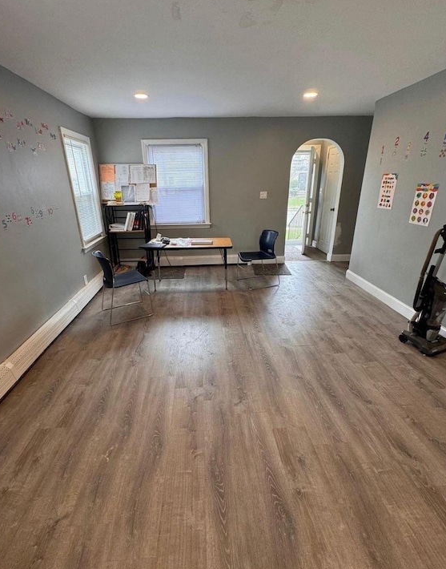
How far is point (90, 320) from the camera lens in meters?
3.19

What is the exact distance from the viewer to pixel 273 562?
1.14 metres

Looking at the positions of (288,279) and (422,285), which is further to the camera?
(288,279)

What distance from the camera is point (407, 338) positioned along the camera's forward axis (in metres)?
2.60

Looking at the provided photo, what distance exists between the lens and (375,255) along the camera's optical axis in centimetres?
361

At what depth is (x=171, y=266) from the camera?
5030mm

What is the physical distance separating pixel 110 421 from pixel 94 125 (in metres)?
4.48

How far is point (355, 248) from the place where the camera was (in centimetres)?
409

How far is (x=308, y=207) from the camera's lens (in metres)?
6.00

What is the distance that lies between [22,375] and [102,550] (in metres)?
1.62

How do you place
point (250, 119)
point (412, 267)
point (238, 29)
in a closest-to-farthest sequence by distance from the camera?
1. point (238, 29)
2. point (412, 267)
3. point (250, 119)

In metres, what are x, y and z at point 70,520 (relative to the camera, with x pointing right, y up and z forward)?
(-0.73, -1.13, 1.27)

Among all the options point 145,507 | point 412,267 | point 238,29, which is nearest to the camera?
point 145,507

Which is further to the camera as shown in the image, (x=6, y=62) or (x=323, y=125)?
(x=323, y=125)

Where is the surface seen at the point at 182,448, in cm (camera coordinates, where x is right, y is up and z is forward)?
(-25, -100, 162)

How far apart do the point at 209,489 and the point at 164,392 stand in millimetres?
793

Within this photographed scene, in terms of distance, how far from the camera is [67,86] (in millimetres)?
2709

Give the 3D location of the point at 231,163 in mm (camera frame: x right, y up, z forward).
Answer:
(153, 2095, 4555)

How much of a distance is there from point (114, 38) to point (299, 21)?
4.06 feet

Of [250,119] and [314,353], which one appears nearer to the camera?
[314,353]

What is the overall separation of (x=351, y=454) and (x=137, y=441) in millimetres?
1295

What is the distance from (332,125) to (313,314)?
11.0ft

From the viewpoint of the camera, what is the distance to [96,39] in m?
1.82
